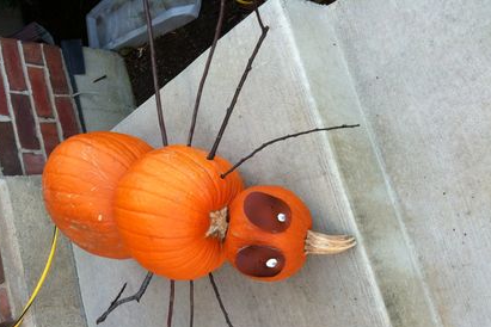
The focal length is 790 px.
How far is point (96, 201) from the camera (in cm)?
178.3
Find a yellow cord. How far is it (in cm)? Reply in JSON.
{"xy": [35, 290], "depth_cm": 227.1}
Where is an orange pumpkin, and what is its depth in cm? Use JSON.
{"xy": [176, 211], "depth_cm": 159.2}
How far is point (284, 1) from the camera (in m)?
1.79
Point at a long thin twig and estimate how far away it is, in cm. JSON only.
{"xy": [239, 86], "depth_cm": 158.2}
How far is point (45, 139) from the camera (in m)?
2.50
